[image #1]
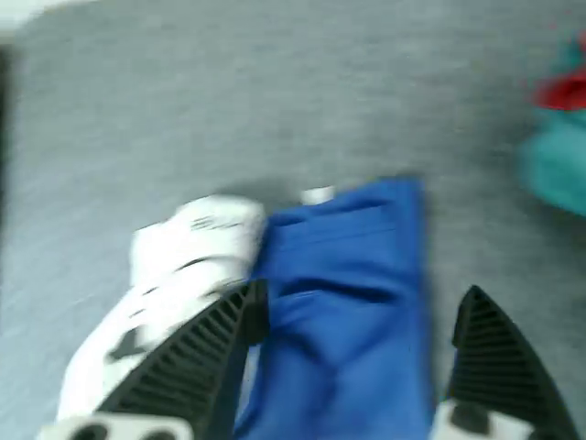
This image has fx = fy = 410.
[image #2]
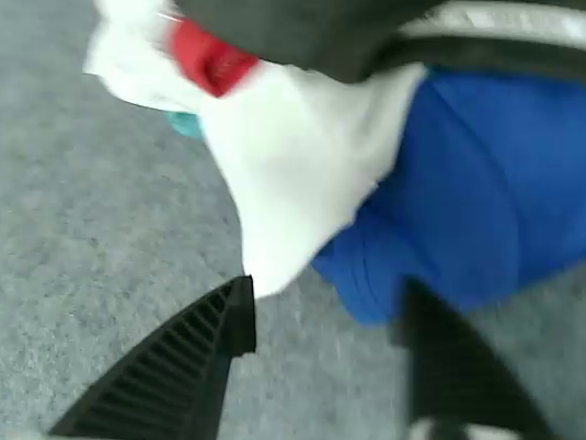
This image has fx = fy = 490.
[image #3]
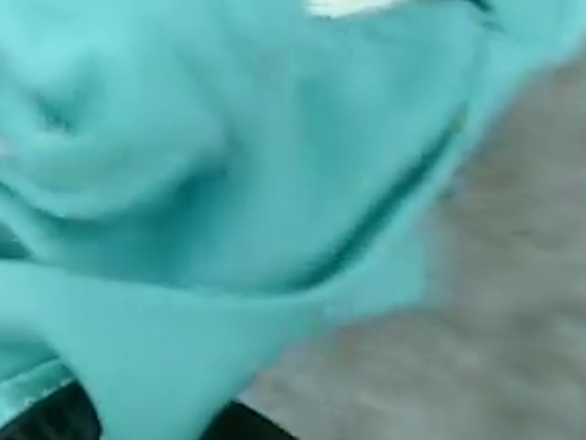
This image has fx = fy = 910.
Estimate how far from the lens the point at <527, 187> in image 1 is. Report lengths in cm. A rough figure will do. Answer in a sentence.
The point at <527, 187> in image 1 sits about 28 cm away.
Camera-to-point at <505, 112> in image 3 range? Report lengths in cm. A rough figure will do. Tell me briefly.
Approximately 19 cm.
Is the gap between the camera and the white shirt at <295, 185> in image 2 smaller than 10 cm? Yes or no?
No.
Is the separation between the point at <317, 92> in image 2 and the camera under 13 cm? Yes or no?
No.
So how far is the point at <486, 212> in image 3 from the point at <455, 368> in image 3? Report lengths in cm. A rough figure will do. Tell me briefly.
Best guess: 3 cm.
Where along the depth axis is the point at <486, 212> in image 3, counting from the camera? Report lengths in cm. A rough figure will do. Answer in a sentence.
The point at <486, 212> in image 3 sits about 20 cm away.
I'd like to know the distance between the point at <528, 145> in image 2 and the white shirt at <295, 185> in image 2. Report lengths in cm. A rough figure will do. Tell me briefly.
Roughly 9 cm in a straight line.
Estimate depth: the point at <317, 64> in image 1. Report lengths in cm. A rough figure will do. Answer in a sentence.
I'd say 35 cm.
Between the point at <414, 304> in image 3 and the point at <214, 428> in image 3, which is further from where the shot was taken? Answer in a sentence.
I'd go with the point at <414, 304> in image 3.
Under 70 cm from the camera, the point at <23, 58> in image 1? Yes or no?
Yes.
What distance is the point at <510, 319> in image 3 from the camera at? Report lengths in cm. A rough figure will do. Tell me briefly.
Somewhere near 20 cm.
